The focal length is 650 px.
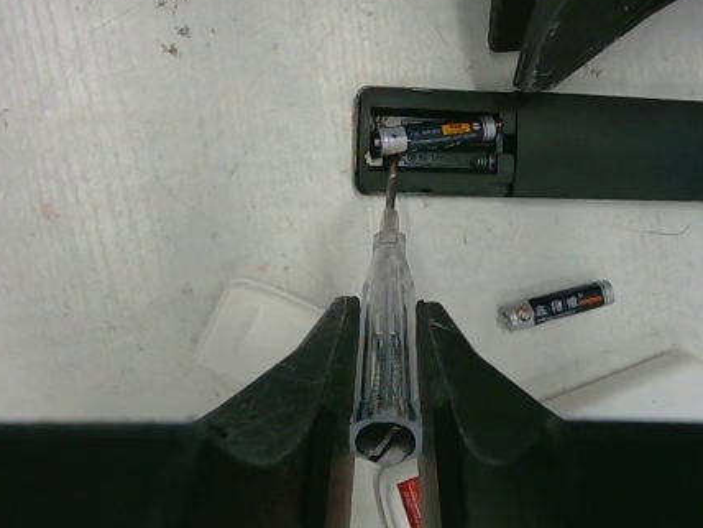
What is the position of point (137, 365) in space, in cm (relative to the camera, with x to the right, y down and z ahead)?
(-7.3, 3.4, 22.7)

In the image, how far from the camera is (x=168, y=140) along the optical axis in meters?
0.22

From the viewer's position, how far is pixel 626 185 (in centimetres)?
23.0

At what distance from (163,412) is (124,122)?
0.10 m

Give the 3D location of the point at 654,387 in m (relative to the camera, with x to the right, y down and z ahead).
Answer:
(0.112, 0.046, 0.232)

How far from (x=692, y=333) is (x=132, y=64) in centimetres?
23.2

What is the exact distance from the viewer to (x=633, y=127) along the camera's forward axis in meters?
0.23

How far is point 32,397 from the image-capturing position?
0.22m

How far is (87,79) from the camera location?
0.710ft

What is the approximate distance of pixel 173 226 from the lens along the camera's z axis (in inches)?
8.82

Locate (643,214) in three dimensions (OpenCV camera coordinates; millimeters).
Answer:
(114, -19, 244)

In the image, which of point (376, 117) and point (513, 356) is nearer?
point (376, 117)

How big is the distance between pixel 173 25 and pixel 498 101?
0.11m

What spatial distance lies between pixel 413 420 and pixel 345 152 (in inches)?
5.37

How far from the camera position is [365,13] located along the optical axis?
0.737 feet

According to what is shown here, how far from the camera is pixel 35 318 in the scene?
0.727ft

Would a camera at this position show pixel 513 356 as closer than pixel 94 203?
No

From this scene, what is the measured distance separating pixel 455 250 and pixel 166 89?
11.5 cm

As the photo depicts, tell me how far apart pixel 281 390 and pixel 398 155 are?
141mm

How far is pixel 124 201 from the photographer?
0.726 feet
